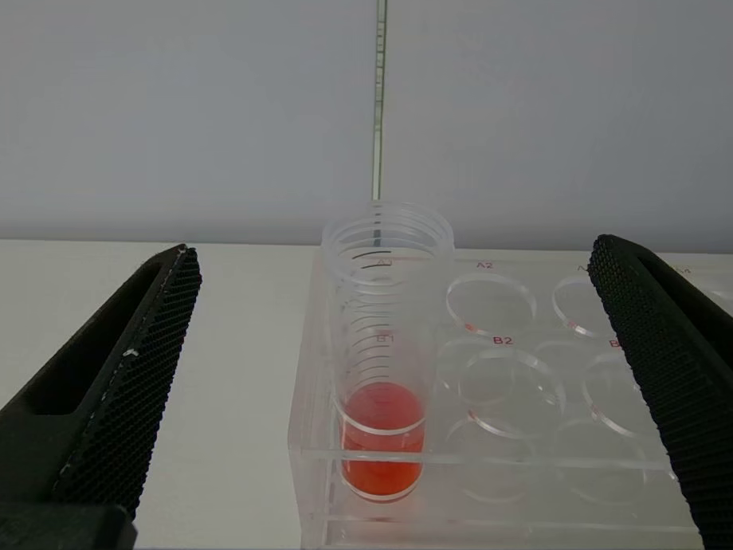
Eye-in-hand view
Q: So how far away from us is the spot at x=552, y=470 in this picture?
[A] 13.9 centimetres [B] 19.7 centimetres
A: B
Q: So how far away from us is the spot at x=485, y=37 in this picture?
[A] 24.7 centimetres [B] 11.5 centimetres
A: A
Q: So how far away from us is the spot at x=198, y=70 in this picture?
[A] 25.6 centimetres [B] 49.7 centimetres [C] 13.2 centimetres
A: A
Q: So how far away from us is the spot at x=285, y=14 in this picture?
[A] 12.5 centimetres [B] 23.9 centimetres [C] 45.7 centimetres
A: B
